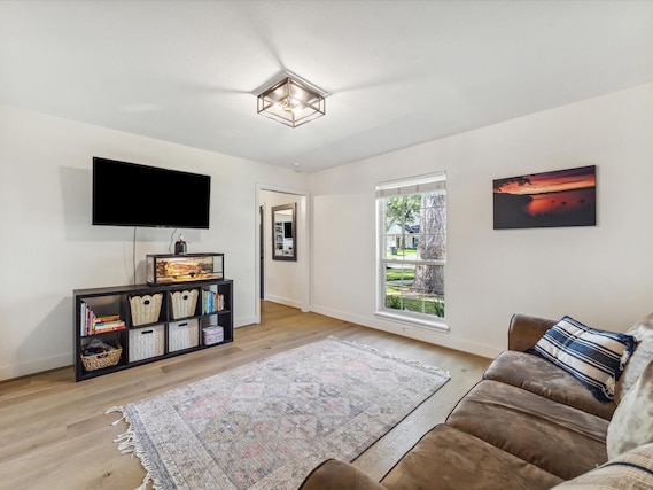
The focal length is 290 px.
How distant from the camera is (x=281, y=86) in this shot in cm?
221

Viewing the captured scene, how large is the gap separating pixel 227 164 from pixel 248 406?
3145mm

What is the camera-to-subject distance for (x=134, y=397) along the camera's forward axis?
229 cm

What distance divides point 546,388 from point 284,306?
4446 mm

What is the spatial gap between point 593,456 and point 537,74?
235 centimetres

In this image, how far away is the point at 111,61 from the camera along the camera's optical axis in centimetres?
194

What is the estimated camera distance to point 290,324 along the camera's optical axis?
4.36 m

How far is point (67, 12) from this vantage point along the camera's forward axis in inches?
60.1

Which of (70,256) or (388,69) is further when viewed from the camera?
(70,256)

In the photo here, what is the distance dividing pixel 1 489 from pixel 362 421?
195 centimetres

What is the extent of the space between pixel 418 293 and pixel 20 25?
13.6ft

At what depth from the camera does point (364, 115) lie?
2776 mm

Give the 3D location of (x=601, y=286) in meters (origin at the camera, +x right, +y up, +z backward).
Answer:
(2.35, -0.35, -2.51)

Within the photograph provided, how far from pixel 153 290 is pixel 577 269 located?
161 inches

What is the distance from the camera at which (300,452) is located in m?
1.70

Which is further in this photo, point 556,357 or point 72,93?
point 72,93

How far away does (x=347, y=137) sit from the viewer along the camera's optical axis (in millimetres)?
3350

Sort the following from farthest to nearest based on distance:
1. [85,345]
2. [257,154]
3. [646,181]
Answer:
[257,154] > [85,345] > [646,181]

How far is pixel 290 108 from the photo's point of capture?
94.6 inches

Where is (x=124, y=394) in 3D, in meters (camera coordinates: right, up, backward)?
(-1.64, -1.21, -2.34)

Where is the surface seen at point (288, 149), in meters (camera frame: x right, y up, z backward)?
(-0.50, 1.25, -3.81)

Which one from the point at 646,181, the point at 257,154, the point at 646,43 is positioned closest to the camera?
the point at 646,43
